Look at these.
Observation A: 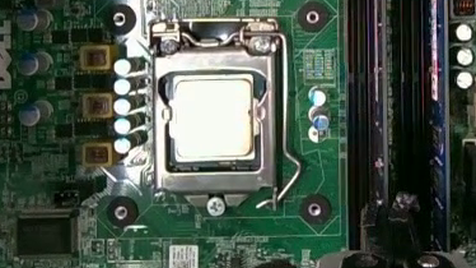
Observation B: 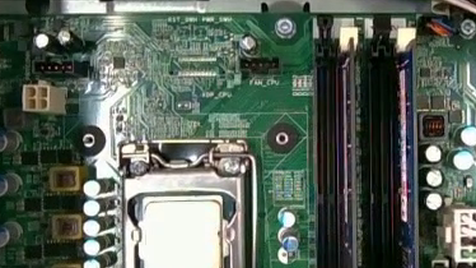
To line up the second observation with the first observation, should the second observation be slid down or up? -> up
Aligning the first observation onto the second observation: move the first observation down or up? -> down
